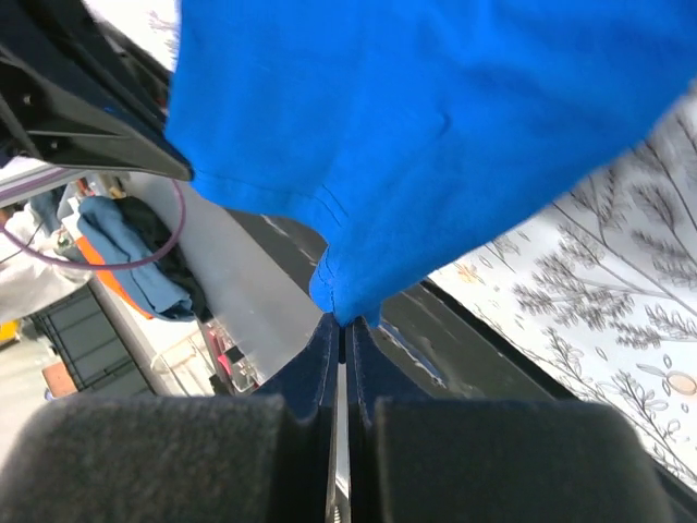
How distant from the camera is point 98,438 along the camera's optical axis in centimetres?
3.2

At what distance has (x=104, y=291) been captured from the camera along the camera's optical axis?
2.492m

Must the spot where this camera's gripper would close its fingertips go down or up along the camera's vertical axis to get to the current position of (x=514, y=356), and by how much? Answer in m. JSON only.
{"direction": "down", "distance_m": 0.027}

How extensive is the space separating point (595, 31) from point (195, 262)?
67.4 centimetres

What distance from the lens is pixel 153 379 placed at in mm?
2344

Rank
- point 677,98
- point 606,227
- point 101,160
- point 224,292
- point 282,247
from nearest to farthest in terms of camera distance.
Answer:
point 677,98 → point 606,227 → point 101,160 → point 282,247 → point 224,292

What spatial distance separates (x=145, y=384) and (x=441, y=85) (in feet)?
8.577

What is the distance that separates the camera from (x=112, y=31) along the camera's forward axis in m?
0.455

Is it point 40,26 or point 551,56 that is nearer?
point 551,56

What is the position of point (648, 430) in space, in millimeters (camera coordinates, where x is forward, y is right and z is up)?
(177, 126, -69)

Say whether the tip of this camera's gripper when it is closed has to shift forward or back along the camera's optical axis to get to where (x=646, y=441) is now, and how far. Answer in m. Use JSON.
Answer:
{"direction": "forward", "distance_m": 0.031}

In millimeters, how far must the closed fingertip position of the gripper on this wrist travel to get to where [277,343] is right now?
423

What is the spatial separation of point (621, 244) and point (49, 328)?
2.914m

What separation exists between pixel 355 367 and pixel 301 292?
0.310 m

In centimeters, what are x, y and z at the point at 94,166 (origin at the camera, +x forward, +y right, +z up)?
(24.0, -14.4, 5.7)

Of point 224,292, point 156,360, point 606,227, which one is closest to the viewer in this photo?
point 606,227

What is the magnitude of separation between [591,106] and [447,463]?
0.127 metres

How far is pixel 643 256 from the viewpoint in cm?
14.4

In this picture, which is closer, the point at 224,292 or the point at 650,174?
the point at 650,174

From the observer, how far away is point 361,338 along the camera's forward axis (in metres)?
0.113

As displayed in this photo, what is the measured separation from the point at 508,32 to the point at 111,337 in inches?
107.92

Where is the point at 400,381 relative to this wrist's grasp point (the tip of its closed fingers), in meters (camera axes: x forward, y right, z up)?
(-0.064, 0.012, -0.004)

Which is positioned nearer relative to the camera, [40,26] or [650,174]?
[650,174]

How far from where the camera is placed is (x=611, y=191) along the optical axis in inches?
5.59

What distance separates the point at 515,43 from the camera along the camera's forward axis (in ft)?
0.398

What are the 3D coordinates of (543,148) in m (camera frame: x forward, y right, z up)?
(0.135, 0.062, 0.037)

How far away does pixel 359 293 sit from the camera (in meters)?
0.145
